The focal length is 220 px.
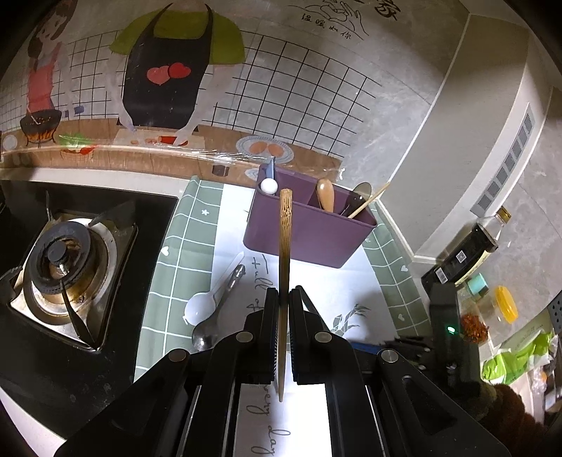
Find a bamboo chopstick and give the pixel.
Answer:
(285, 246)

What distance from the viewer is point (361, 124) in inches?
14.98

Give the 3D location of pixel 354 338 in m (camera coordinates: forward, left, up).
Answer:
(0.281, -0.107, -0.147)

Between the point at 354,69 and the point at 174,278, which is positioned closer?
the point at 174,278

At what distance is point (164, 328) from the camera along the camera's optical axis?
204mm

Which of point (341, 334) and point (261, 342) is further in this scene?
point (341, 334)

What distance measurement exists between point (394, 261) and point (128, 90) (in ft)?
2.102

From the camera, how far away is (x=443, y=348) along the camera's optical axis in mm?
131

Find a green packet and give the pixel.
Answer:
(516, 355)

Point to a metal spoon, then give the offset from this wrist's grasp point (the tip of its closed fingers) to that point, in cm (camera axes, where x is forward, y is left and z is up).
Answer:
(214,323), offset (10.3, 7.9, -6.8)

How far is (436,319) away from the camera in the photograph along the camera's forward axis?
0.459 ft

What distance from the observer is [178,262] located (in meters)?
0.272

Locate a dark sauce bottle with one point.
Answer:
(467, 253)

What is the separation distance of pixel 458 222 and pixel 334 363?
1.464 feet

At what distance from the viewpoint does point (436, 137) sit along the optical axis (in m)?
0.340

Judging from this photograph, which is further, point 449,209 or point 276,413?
point 449,209

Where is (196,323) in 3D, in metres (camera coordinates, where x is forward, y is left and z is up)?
(0.226, 0.100, -0.101)

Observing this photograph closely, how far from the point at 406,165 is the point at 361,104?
0.187m

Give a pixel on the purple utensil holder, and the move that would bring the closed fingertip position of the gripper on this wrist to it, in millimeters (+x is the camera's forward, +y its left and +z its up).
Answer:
(302, 232), offset (179, -30, 42)

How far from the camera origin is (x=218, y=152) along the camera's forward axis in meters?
0.393

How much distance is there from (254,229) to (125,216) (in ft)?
0.637

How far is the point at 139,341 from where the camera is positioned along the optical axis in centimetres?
17.8

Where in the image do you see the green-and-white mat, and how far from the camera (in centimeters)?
[183,225], 31.4 centimeters
